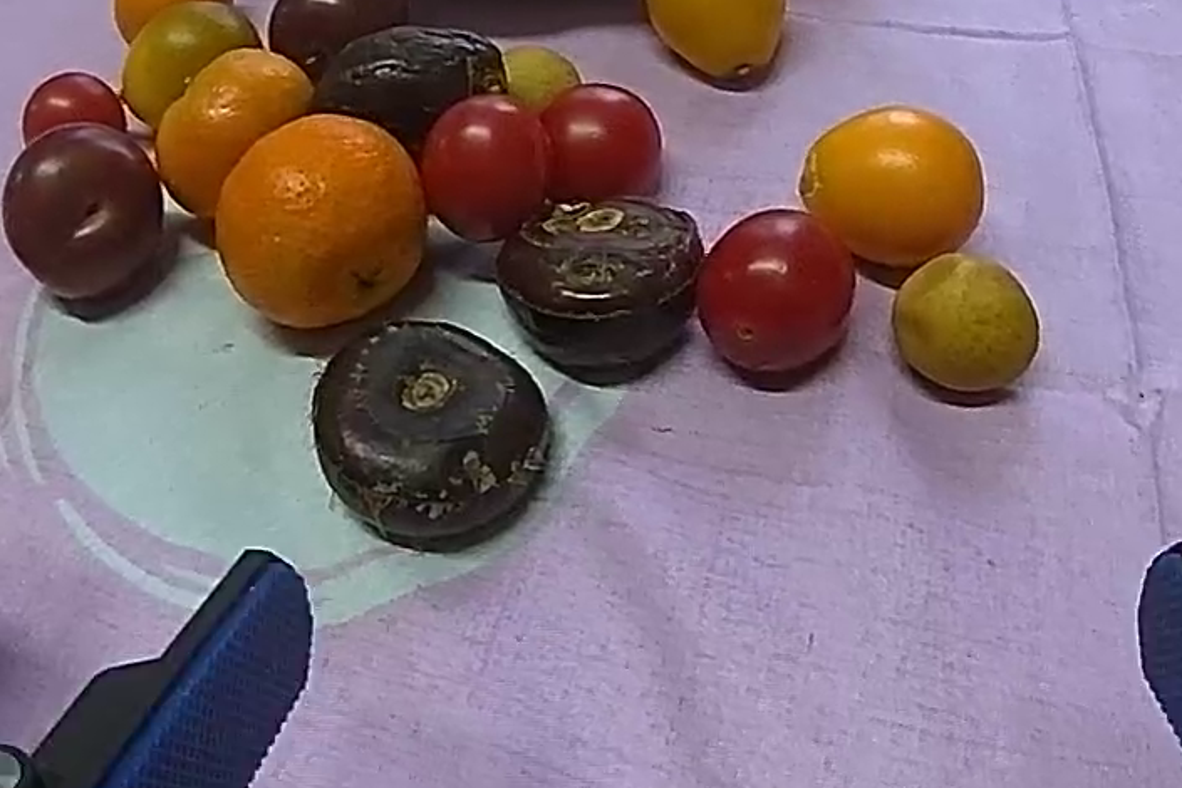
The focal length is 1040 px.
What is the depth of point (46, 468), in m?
0.180
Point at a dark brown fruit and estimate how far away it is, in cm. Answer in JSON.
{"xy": [431, 428], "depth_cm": 17.2}
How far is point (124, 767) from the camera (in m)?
0.067
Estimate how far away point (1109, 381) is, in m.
0.203
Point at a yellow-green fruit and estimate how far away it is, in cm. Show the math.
Position in the image: (961, 314)
Opposite edges: (894, 323), (1038, 323)
Size in the image = 1038 - 894 = 144 px
True size ≈ 2.8 cm
Depth = focal length × true size / size in the image = 1040 × 2.8 / 144 = 20.2 cm
